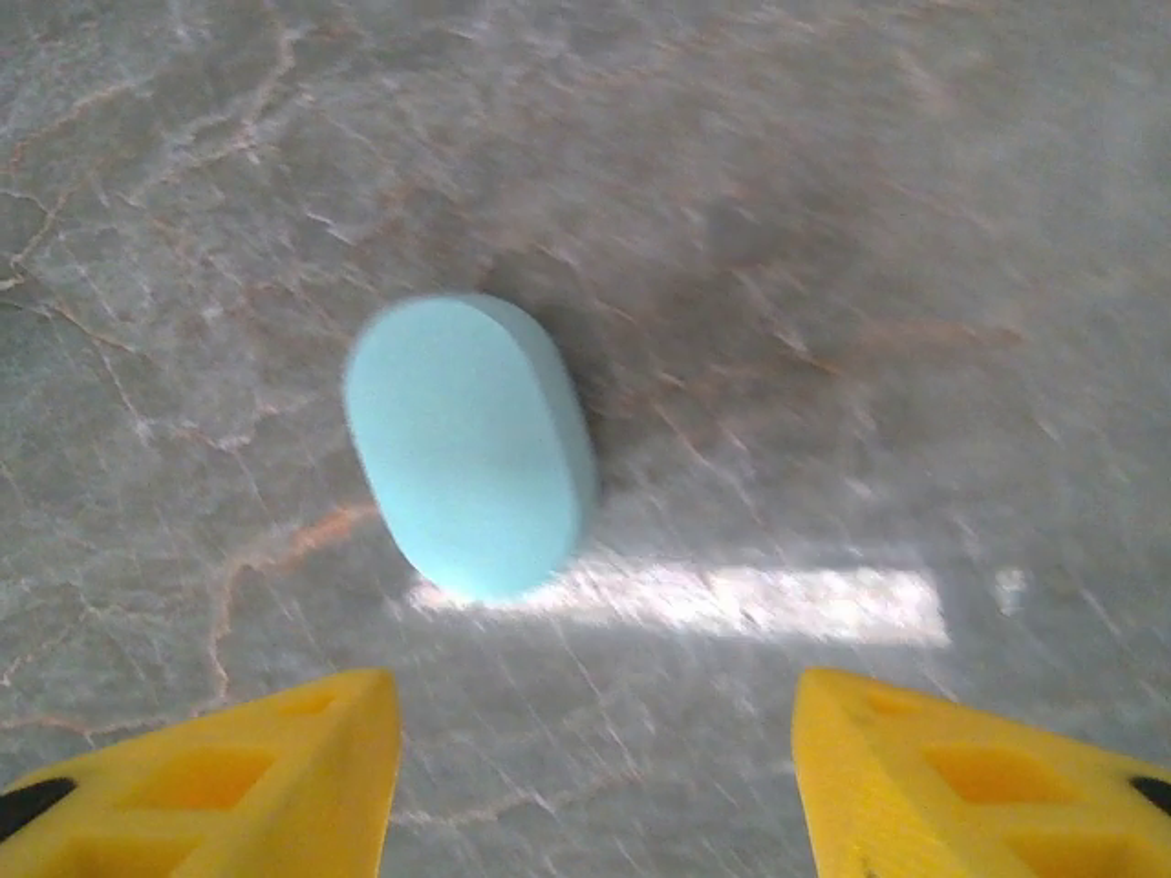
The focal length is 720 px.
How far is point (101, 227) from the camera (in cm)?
16.7
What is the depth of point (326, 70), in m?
0.14
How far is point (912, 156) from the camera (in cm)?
12.3
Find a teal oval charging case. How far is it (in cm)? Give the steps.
Position in the image: (465, 419)
Edges: (421, 297), (526, 591)
Size in pixels = √((526 - 421)² + (591 - 297)²) = 312 px
Physical size ≈ 5.8 cm
Depth = focal length × physical size / size in pixels = 720 × 5.8 / 312 = 13.4 cm
